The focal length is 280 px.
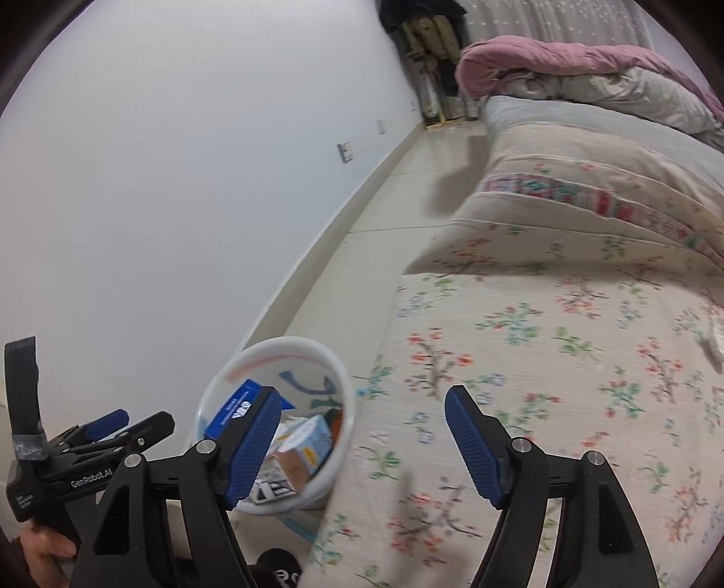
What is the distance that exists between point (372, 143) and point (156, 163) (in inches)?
43.21

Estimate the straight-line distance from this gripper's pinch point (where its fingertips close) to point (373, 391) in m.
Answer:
0.080

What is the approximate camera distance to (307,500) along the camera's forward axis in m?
0.178

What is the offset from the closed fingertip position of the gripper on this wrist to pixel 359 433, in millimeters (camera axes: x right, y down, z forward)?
(-4, 46, 58)

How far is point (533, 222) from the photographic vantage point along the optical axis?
198mm

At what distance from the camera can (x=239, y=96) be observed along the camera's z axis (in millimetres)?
532

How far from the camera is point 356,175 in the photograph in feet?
3.616

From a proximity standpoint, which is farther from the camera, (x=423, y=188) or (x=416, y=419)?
(x=423, y=188)

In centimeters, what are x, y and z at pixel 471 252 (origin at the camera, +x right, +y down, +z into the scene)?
(10.1, -6.2, 24.3)

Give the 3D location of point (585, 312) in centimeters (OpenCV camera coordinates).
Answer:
(18.8, -0.5, 18.2)

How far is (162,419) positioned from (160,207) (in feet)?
1.615

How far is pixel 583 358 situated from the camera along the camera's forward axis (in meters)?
0.161

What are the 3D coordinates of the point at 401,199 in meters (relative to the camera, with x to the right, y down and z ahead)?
(0.163, -0.514, 1.127)

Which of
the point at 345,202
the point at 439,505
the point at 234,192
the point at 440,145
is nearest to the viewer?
the point at 439,505

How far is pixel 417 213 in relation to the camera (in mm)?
1006

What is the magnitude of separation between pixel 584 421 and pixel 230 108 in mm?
885

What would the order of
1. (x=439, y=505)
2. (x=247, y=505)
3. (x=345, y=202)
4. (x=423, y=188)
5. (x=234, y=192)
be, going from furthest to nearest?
(x=423, y=188)
(x=345, y=202)
(x=234, y=192)
(x=247, y=505)
(x=439, y=505)

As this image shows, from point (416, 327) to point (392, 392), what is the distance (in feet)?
0.203

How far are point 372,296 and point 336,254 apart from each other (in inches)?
11.43

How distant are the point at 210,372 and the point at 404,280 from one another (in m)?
0.528

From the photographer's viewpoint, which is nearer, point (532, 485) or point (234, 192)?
point (532, 485)

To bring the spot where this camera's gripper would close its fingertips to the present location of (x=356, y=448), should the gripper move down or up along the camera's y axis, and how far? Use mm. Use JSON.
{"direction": "down", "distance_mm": 54}

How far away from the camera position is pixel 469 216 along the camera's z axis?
230 mm

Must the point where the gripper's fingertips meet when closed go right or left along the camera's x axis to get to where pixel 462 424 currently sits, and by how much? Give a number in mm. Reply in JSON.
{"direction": "right", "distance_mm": 35}

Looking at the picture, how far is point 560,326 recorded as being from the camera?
18.4 centimetres

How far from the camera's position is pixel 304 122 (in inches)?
30.68

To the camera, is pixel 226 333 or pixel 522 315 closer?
pixel 522 315
